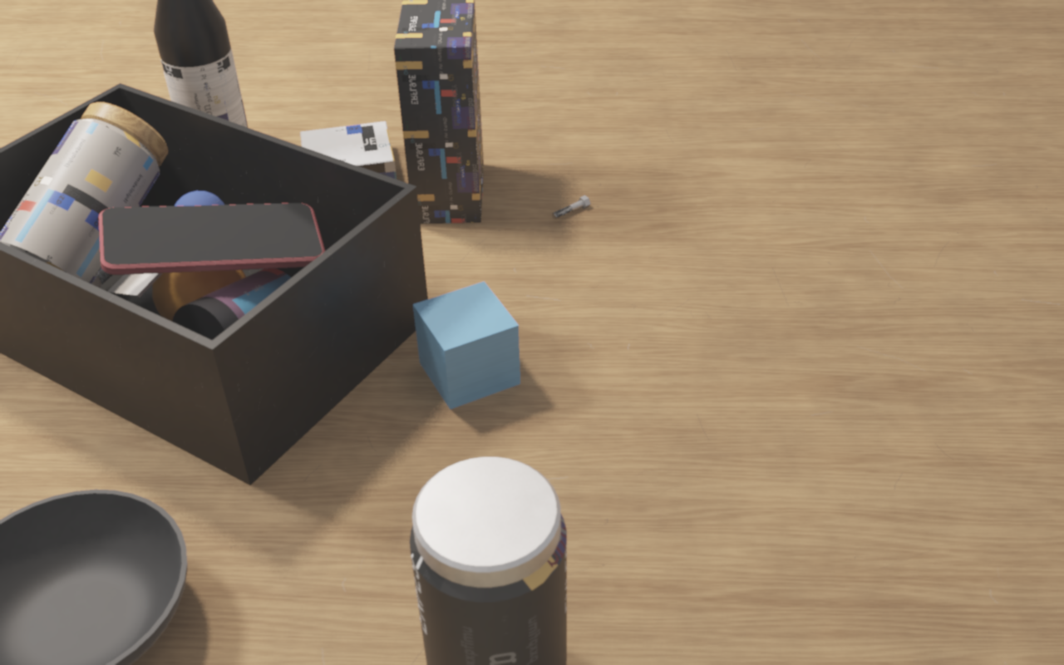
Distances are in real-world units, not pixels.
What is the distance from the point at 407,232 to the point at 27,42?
0.693 m

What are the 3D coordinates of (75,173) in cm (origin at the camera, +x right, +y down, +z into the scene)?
(-32.4, -11.3, 78.3)

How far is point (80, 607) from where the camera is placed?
651 mm

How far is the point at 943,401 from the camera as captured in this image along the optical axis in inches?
30.40

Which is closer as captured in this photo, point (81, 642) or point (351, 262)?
point (81, 642)

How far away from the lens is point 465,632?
0.517 m

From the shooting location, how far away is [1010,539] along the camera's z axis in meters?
0.681

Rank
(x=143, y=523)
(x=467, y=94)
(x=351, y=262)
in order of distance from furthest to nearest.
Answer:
1. (x=467, y=94)
2. (x=351, y=262)
3. (x=143, y=523)

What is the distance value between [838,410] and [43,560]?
52.5cm

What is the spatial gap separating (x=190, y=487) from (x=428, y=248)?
29.5 centimetres

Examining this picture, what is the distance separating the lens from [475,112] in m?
0.883

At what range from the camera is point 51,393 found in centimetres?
79.6

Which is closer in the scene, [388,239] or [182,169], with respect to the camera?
[388,239]

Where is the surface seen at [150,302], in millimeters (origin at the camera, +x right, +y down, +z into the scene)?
(-300, -23, 868)

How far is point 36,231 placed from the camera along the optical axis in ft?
2.513

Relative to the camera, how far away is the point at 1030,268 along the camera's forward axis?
885 mm

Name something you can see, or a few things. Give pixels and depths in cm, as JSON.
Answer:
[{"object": "bolt", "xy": [580, 204], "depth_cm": 95.4}, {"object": "jar", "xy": [85, 188], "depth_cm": 78.2}]

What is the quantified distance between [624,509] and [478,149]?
360 mm
